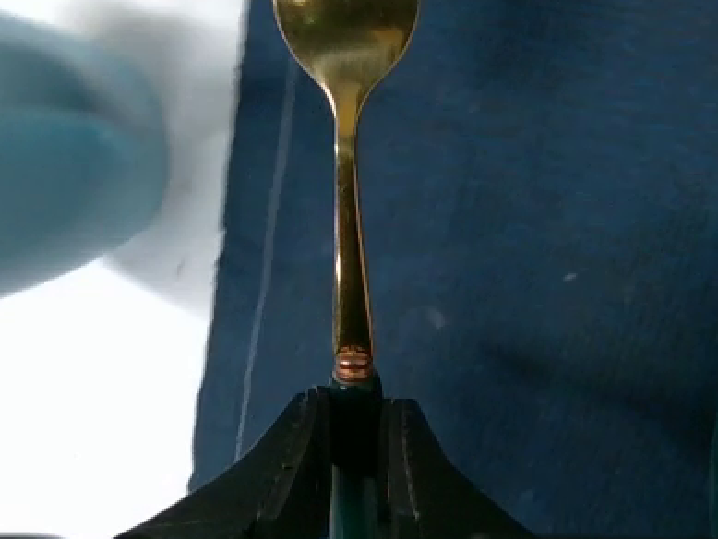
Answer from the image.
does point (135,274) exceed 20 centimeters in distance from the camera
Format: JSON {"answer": true}
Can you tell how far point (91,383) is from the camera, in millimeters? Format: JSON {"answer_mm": 265}
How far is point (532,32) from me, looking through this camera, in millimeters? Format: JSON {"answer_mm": 146}
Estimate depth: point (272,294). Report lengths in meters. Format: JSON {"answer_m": 0.200}
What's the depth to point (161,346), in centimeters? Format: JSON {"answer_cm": 23.7}
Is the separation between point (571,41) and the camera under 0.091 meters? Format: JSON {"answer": false}
